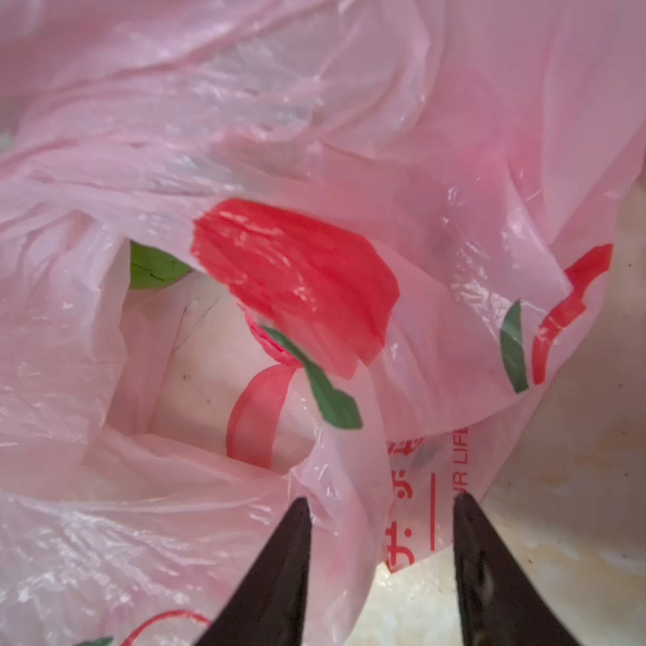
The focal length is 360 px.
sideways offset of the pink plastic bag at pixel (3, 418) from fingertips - left 110 millimeters
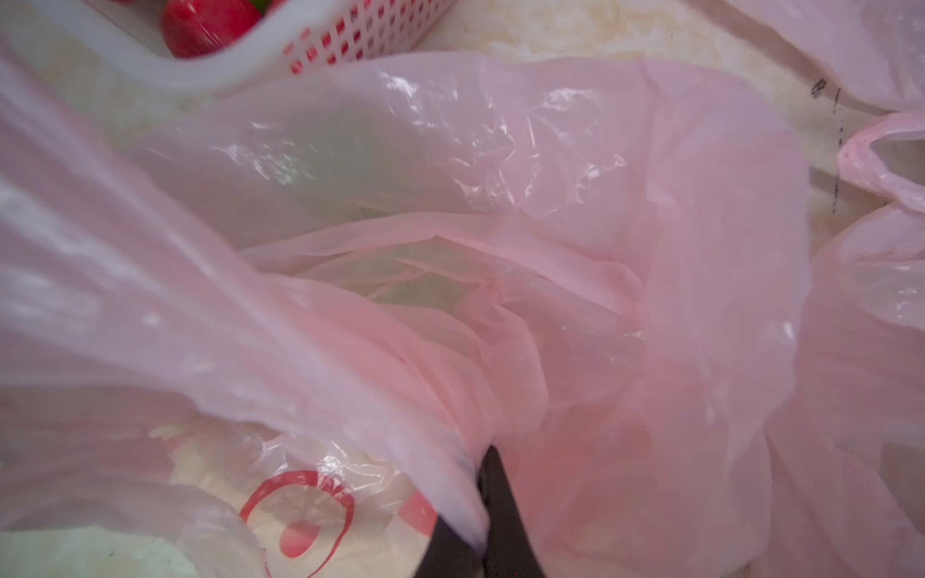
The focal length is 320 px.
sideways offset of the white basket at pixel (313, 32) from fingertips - left 66 millimeters
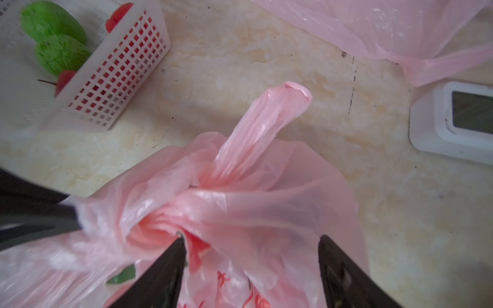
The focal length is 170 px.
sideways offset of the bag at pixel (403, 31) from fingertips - right 224 millimeters
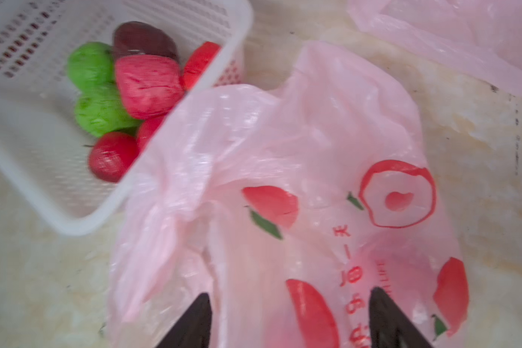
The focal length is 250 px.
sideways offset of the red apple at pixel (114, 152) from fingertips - left 186 millimeters
